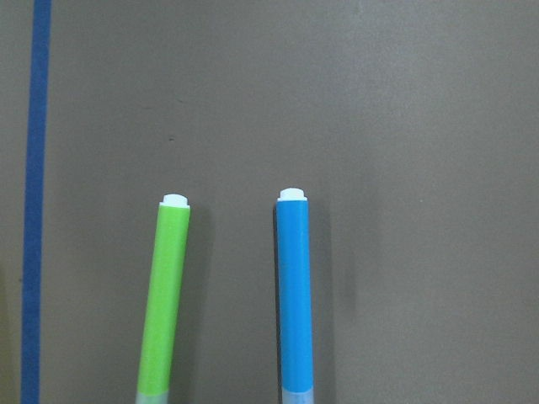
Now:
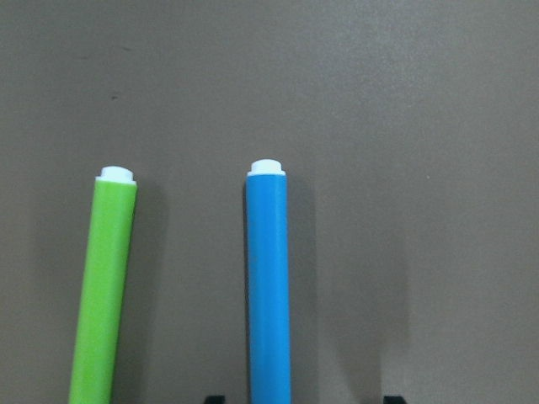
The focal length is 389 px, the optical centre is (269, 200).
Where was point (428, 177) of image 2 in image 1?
[421, 200]
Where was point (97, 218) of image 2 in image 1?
[161, 235]
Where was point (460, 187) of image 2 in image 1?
[447, 208]
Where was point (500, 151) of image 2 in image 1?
[479, 180]
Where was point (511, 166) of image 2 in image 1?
[488, 191]
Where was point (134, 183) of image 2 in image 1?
[188, 207]
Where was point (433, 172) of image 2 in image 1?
[425, 196]
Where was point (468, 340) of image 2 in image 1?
[455, 332]
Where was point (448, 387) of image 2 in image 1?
[439, 370]
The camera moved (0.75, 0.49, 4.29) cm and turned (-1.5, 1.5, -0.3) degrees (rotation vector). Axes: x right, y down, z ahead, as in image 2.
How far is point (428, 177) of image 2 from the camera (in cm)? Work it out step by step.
Match in image 1: (421, 200)
Lens distortion: small
Corrected for the turn = (421, 200) rotated by (1.5, -1.5, 0.3) degrees = (409, 191)
Parallax in x = 409 - 428 = -19 px
Pixels from centre = 409 - 269 = 140 px
Depth = (focal length * move right - pixels from centre * move ahead) / parallax = (389 * 0.75 - 140 * 4.29) / (-19) = (291.75 - 600.6) / (-19) = -308.85 / (-19) = 16.3 cm
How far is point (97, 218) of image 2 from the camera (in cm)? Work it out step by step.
Match in image 1: (161, 235)
Lens distortion: small
Corrected for the turn = (161, 235) rotated by (1.5, -1.5, 0.3) degrees = (150, 224)
Parallax in x = 150 - 97 = 53 px
Pixels from centre = 150 - 269 = -119 px
Depth = (focal length * move right - pixels from centre * move ahead) / parallax = (389 * 0.75 - (-119) * 4.29) / 53 = (291.75 - (-510.51)) / 53 = 802.26 / 53 = 15.1 cm
